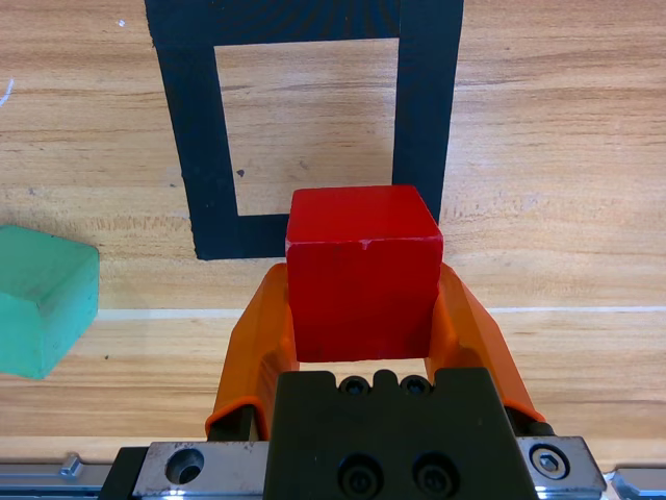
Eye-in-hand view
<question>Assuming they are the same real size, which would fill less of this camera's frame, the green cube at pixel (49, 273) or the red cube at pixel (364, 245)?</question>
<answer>the green cube</answer>
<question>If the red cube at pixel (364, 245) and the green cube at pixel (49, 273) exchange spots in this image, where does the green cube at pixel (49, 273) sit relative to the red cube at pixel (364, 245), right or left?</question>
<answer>right</answer>
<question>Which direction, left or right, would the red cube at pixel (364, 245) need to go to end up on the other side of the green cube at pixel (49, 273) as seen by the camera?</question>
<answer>left</answer>
